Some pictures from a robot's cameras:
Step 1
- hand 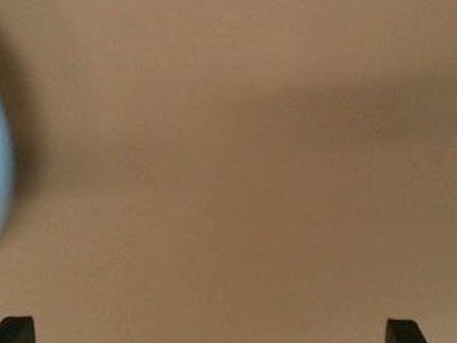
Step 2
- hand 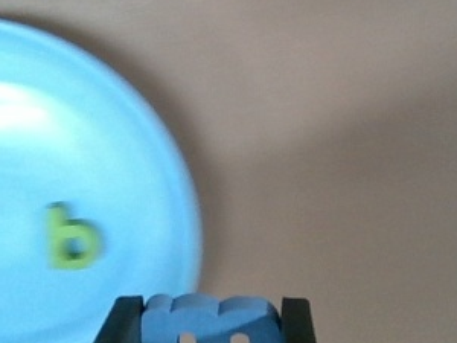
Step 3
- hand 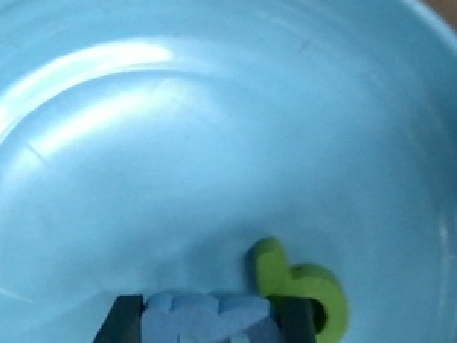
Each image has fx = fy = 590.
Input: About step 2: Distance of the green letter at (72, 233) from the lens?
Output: Approx. 29.0 cm
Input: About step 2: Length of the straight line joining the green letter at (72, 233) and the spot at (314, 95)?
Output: Approx. 13.4 cm
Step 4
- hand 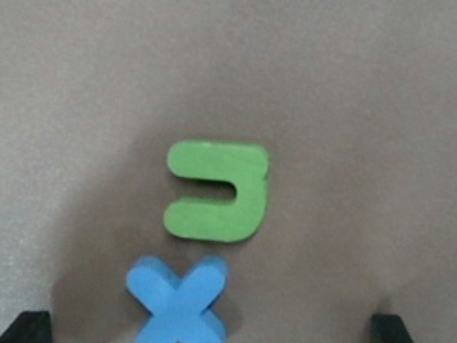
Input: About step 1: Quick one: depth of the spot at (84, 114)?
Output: Approx. 32.0 cm
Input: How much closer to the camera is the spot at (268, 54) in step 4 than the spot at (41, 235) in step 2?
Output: 15.5 cm
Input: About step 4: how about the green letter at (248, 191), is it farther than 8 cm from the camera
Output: Yes
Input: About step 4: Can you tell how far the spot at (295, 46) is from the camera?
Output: Approx. 14.0 cm
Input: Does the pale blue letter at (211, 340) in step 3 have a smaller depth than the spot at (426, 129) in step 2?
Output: Yes
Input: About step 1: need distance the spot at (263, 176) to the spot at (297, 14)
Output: Approx. 9.3 cm
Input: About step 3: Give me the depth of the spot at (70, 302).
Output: Approx. 17.9 cm
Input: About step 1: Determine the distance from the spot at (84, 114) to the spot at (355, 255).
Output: Approx. 17.8 cm
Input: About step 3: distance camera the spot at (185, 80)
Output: Approx. 15.7 cm
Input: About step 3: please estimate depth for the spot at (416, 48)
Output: Approx. 13.4 cm
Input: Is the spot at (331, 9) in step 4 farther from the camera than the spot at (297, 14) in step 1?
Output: No
